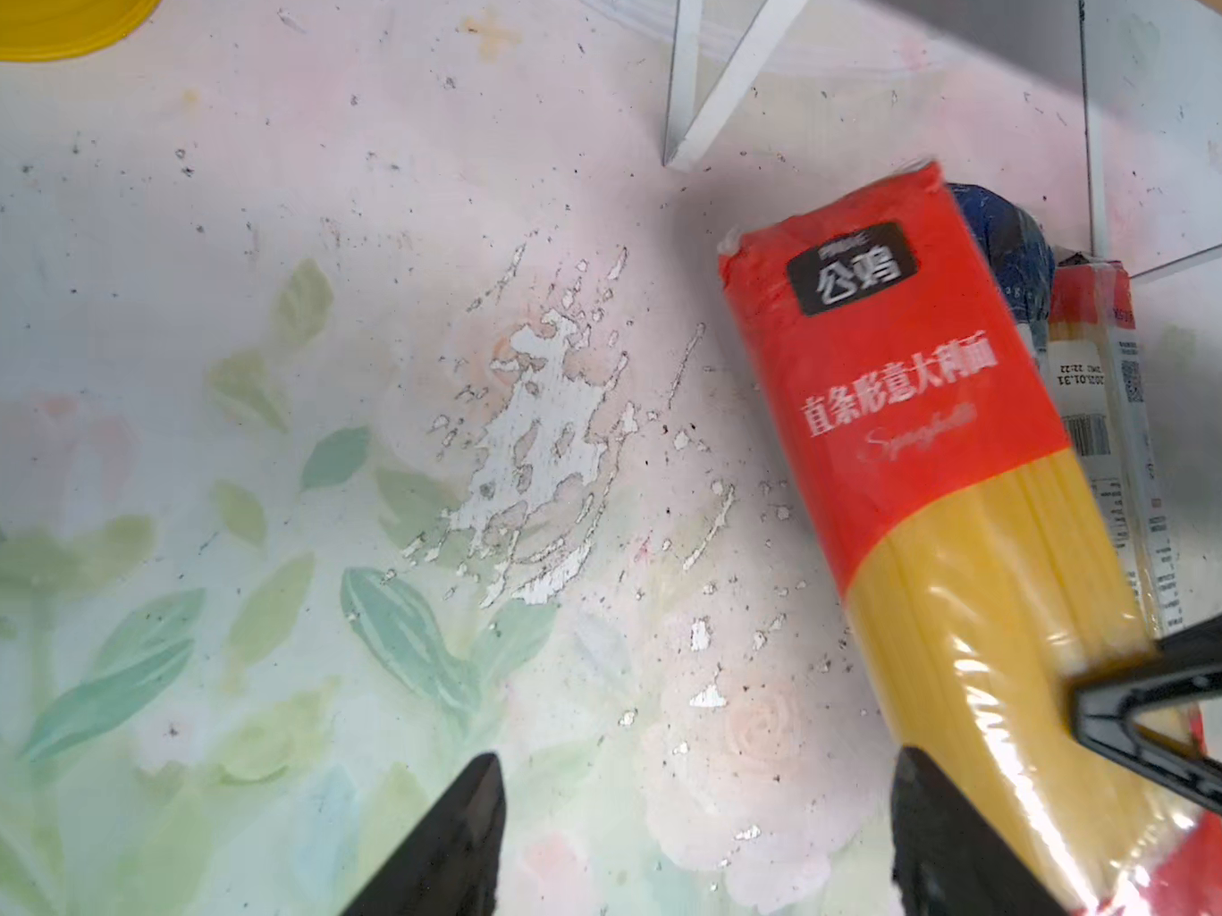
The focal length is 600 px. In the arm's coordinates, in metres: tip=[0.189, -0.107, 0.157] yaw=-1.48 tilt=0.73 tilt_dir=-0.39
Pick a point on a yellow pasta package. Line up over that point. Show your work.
Yellow pasta package: pixel (988, 600)
Where the gripper would land: (547, 618)
Error right in the image ≈ 0.107 m
Error up in the image ≈ 0.013 m
Image right, in the arm's axes = (cos(yaw), sin(yaw)) = (cos(-1.48), sin(-1.48)) = (0.091, -0.996)
Image up, in the arm's axes = (-sin(yaw), cos(yaw)) = (0.996, 0.091)
Move = error right × image right + error up × image up = 0.107 × (0.091, -0.996) + 0.013 × (0.996, 0.091) = (0.023, -0.105) m
Goal = tip + move = (0.189, -0.107) + (0.023, -0.105) = (0.212, -0.212) m
Length of the move = √(0.023² + (-0.105)²) = 0.107 m
Already lined up (within 0.02 m)? 0.107 ≥ 0.02, so no
